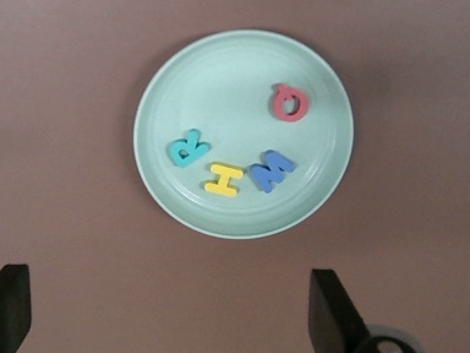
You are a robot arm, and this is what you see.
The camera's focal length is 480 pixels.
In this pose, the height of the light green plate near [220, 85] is 2 cm.
